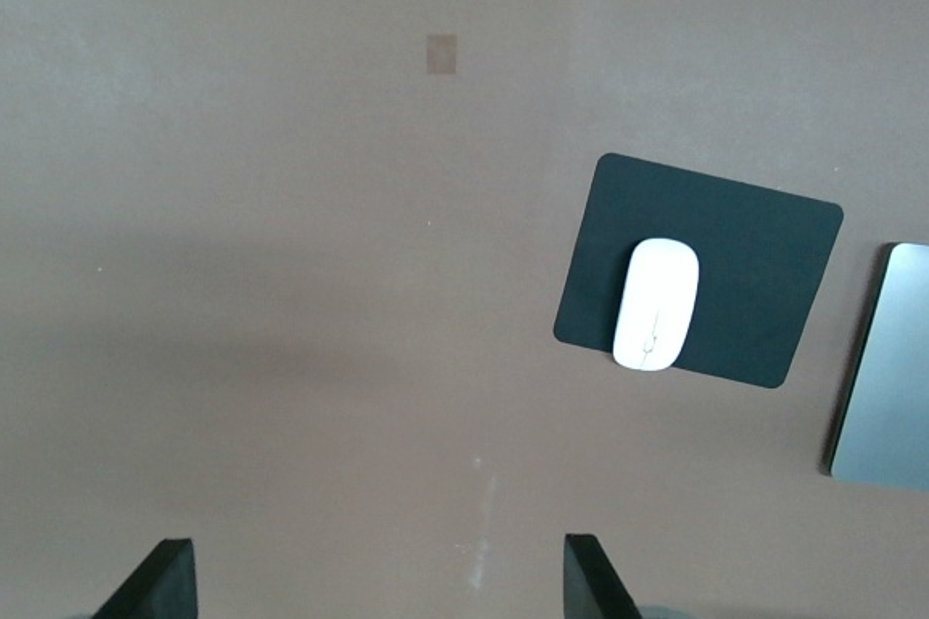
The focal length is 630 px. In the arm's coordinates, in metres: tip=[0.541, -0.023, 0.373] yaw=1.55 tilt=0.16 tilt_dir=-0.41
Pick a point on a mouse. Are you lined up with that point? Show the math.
Mouse: pixel (659, 300)
Where the gripper would land: (436, 281)
Error right in the picture ≈ 0.183 m
Error up in the picture ≈ -0.013 m
Picture right, in the arm's axes = (cos(yaw), sin(yaw)) = (cos(1.55), sin(1.55)) = (0.021, 1.000)
Picture up, in the arm's axes = (-sin(yaw), cos(yaw)) = (-1.000, 0.021)
Move = error right × picture right + error up × picture up = 0.183 × (0.021, 1.000) + (-0.013) × (-1.000, 0.021) = (0.017, 0.183) m
Target = tip + move = (0.541, -0.023) + (0.017, 0.183) = (0.558, 0.160) m
Length of the move = √(0.017² + 0.183²) = 0.184 m
Lined up (within 0.02 m)? 0.184 ≥ 0.02, so no
